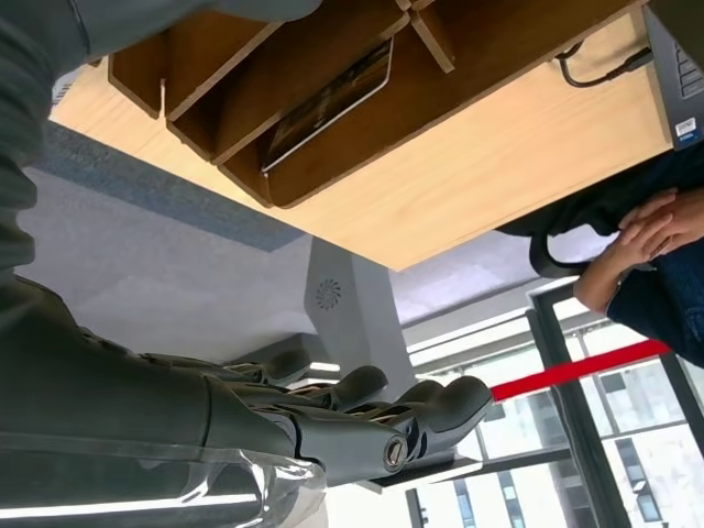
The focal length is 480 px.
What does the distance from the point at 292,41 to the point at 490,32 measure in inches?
3.19

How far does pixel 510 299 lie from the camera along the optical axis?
3.68 meters

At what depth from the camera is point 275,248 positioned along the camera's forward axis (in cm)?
229.4

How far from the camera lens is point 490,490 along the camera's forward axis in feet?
12.80

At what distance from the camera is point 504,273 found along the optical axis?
331.1 centimetres

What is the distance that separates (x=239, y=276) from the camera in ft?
8.27

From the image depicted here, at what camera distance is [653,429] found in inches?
134.95

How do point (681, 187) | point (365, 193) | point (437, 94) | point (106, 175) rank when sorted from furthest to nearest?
point (106, 175) > point (681, 187) > point (365, 193) > point (437, 94)

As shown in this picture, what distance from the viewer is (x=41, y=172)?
1.55 metres

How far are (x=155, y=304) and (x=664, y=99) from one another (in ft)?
8.71

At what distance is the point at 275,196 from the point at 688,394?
13.537ft

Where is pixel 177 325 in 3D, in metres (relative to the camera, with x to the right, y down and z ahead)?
(-1.095, 0.385, 2.994)

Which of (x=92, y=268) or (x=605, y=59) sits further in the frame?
(x=92, y=268)

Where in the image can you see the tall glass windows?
[514, 439]

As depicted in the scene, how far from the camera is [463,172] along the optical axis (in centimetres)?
49.1

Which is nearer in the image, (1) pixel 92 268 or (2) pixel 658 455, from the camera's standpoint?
(1) pixel 92 268

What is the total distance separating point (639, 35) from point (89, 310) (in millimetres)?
2794

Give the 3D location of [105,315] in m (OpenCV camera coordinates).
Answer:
(-1.374, 0.285, 2.653)
